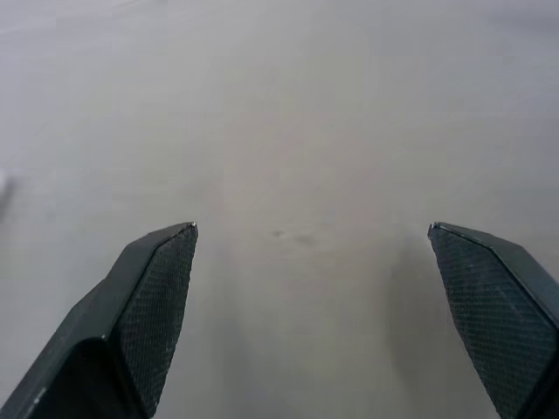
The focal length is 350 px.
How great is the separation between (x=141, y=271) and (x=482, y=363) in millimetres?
75

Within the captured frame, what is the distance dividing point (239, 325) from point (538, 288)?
6.7 cm

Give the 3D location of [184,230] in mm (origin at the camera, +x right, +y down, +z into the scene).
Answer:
(-25, 5, 90)

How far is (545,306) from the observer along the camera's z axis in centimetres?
5.9

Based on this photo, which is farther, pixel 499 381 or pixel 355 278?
pixel 355 278

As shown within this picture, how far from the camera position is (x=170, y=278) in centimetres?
7.9

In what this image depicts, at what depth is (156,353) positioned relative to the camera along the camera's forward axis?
0.07 m

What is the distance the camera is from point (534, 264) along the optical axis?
6.9 cm

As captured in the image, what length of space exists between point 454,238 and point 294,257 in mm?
47

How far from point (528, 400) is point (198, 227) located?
0.305ft

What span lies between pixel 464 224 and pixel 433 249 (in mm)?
17

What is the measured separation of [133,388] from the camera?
0.06 meters

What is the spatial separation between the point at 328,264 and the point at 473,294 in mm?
43

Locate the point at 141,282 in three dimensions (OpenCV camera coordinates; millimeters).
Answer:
(-26, 14, 65)

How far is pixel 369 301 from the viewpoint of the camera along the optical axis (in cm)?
10.0

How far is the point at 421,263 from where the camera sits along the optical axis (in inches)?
4.11

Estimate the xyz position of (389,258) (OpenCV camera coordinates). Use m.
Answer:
(0.034, 0.015, 0.107)

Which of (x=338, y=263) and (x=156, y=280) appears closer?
(x=156, y=280)

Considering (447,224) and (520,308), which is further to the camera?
(447,224)

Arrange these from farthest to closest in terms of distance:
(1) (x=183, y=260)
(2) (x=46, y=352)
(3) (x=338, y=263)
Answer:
1. (3) (x=338, y=263)
2. (1) (x=183, y=260)
3. (2) (x=46, y=352)

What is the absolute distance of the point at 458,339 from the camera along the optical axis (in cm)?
9.1

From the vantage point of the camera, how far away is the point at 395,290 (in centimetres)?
10.1

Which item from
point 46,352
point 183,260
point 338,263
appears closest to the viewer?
point 46,352
